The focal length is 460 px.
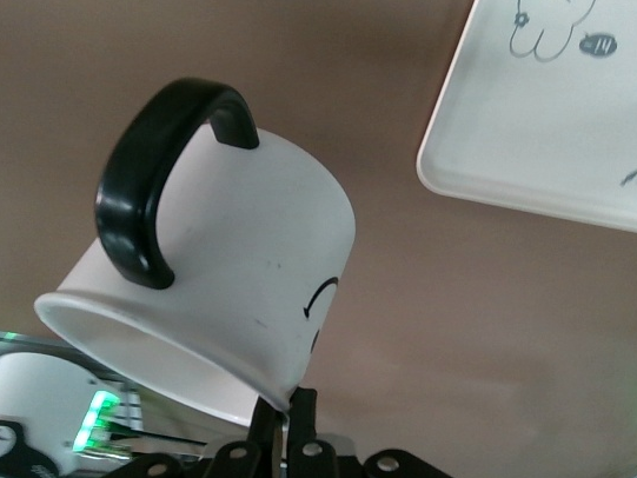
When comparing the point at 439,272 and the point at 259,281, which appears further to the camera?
the point at 439,272

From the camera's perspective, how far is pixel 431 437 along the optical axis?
687mm

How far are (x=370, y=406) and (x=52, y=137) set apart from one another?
508 mm

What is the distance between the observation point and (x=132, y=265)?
112 millimetres

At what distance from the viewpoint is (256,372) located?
0.130 m

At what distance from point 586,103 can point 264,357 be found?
349mm

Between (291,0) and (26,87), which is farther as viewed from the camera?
(26,87)

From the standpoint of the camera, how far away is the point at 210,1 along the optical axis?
0.320 meters

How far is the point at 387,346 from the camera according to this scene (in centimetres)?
55.2

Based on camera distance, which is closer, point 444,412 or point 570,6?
point 570,6

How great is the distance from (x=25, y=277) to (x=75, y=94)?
0.784 ft

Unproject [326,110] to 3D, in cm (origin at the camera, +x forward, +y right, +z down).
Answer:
(36.7, 0.7, -10.3)

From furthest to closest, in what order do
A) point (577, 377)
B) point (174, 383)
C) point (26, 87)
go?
point (577, 377) > point (26, 87) > point (174, 383)

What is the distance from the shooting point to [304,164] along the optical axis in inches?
6.63

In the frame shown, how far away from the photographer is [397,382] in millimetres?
598

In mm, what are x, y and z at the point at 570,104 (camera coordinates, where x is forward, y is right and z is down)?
(358, 199, -106)

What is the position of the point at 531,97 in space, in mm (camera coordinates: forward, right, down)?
(355, 166, -111)

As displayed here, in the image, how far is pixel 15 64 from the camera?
349 mm

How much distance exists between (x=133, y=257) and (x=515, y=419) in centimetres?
68.6

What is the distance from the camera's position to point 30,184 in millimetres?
416

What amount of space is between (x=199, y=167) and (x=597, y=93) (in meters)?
0.339

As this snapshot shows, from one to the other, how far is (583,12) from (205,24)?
0.267 m

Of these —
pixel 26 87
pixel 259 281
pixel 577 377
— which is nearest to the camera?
pixel 259 281
